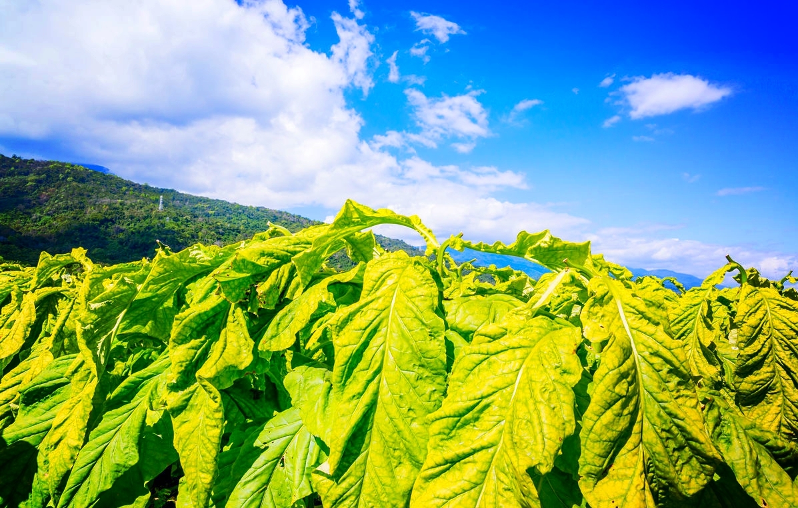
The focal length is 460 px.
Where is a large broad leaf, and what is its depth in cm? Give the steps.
Pixel: (384, 385)
Opposite edges: (363, 505), (405, 253)
Size in the image = √((405 − 363)² + (505 − 253)²) = 255 px
Actual size ≈ 45.0 cm
Distance = focal length × actual size ÷ size in the image = 460 × 45.0 ÷ 255 = 81.2 cm
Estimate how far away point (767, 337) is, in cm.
121.7
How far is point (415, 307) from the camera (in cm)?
85.4
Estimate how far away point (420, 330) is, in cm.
82.7
